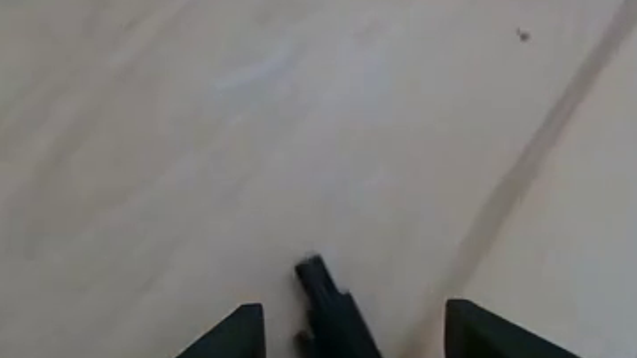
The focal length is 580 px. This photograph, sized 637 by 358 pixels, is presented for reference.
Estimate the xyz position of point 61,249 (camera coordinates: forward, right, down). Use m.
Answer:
(0.109, -0.050, 0.014)

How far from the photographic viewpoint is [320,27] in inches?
5.60

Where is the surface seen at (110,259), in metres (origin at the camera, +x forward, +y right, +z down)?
(0.111, -0.041, 0.016)

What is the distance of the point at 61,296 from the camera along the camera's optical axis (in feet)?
0.35

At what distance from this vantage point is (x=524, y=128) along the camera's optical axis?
14.5 centimetres

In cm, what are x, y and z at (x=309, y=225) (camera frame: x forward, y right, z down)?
(12.3, -0.2, 1.0)

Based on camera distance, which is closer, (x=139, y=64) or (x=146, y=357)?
(x=146, y=357)

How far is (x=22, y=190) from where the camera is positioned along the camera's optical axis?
11.2cm

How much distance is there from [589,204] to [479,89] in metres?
0.04

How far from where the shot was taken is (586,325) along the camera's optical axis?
0.423ft

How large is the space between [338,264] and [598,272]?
0.207ft

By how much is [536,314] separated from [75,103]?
4.34 inches

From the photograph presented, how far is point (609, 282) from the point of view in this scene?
13.4 cm

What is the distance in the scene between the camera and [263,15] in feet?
0.46

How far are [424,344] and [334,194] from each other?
0.123 ft

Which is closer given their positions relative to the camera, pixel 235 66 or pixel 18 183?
pixel 18 183

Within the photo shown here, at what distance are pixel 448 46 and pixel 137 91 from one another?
0.253 ft

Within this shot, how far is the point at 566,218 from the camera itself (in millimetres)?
138

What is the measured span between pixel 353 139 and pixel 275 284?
3.9 centimetres

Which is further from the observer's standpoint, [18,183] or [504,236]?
[504,236]

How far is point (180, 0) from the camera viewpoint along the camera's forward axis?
136 mm
